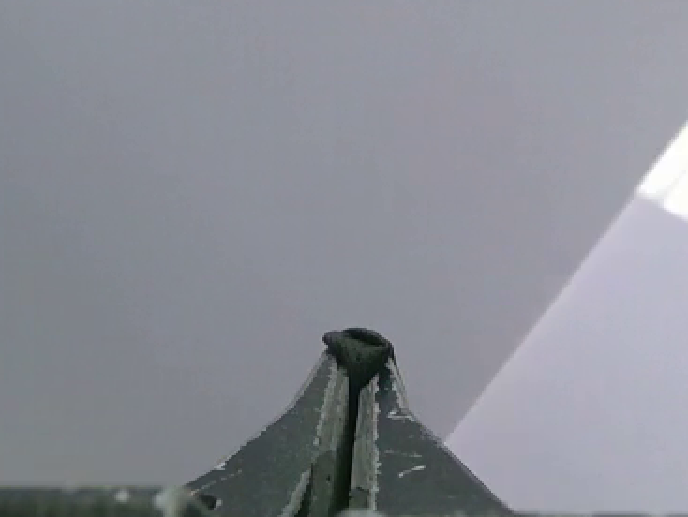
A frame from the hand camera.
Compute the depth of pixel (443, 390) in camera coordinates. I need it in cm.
About 115.3 cm

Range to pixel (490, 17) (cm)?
About 89.2 cm

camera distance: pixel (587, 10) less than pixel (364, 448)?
No

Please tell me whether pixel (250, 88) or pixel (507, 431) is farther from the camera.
Pixel (507, 431)

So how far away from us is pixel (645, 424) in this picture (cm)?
About 89.2 cm

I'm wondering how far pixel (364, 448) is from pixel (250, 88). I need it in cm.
About 74.3 cm

